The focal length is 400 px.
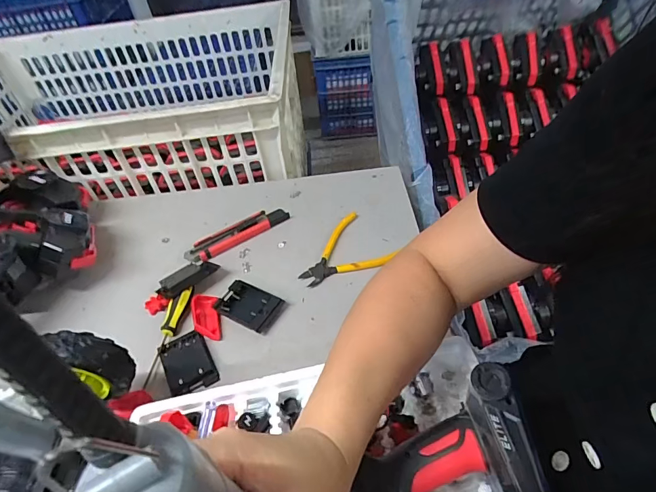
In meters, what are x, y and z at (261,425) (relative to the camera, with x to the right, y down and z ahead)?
(-0.064, 0.173, 0.389)

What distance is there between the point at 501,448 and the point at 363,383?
11.2 cm

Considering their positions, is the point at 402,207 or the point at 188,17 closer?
the point at 402,207

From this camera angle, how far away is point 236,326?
19.92 inches

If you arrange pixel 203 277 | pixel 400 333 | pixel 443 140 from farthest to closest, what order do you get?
pixel 443 140 > pixel 203 277 > pixel 400 333

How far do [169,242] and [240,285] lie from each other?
0.17 metres

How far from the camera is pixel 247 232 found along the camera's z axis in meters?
0.62

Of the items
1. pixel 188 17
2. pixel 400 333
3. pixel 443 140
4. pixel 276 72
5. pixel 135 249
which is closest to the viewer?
pixel 400 333

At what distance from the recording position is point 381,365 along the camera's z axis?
28.0cm

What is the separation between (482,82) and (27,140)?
947mm

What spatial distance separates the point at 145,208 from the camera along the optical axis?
715 mm

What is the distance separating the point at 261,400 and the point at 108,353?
15.0 centimetres

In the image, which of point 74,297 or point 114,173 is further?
point 114,173

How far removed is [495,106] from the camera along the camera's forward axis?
98.0cm

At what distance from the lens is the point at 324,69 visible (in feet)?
6.33

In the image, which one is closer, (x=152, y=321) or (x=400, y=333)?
(x=400, y=333)

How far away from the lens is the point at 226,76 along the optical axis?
3.931 feet

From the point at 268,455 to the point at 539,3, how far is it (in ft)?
3.70

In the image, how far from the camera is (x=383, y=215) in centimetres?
64.2

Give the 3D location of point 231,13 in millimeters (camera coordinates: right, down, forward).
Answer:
(-257, -619, 1072)

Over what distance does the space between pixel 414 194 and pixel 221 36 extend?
2.604ft

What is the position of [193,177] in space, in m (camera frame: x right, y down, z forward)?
(-0.246, -0.125, 0.738)

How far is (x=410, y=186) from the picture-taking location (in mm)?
714
